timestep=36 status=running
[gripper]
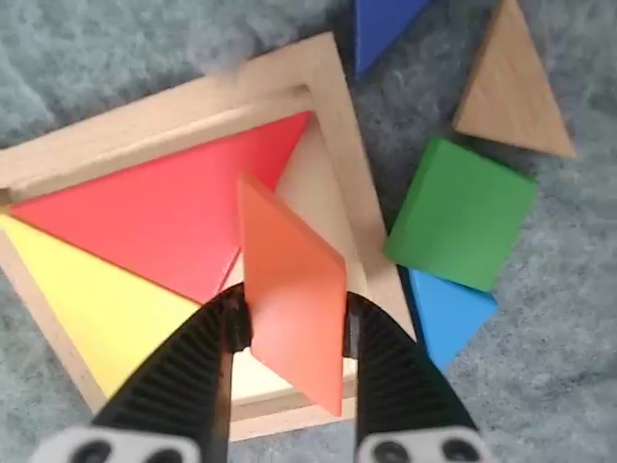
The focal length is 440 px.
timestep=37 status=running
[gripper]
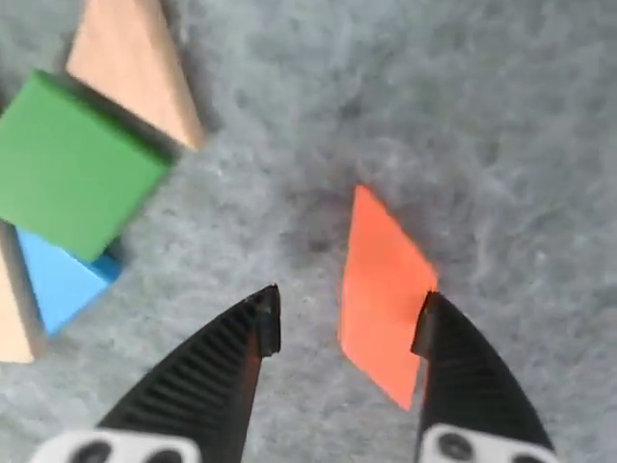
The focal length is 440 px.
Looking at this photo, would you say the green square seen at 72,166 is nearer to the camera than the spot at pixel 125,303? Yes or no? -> yes
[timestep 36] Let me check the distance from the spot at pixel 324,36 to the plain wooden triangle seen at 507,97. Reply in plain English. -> Just about 5.1 centimetres.
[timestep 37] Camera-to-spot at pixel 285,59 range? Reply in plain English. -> The camera is 10.6 centimetres from the spot at pixel 285,59.
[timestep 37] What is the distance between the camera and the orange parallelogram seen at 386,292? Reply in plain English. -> Close to 13.1 centimetres.
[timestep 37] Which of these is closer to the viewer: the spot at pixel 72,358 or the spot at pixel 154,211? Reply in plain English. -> Closer: the spot at pixel 154,211
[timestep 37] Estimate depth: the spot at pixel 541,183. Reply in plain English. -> It's about 11.7 centimetres away.
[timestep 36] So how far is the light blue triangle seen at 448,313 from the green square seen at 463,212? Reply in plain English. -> My estimate is 3.6 centimetres.
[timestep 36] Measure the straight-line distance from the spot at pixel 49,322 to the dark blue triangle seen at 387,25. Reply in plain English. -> 15.0 centimetres or so.
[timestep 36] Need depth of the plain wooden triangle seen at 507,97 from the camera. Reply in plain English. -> It's roughly 11.7 centimetres from the lens.
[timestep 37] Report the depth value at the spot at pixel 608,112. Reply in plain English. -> It's roughly 10.8 centimetres from the lens.
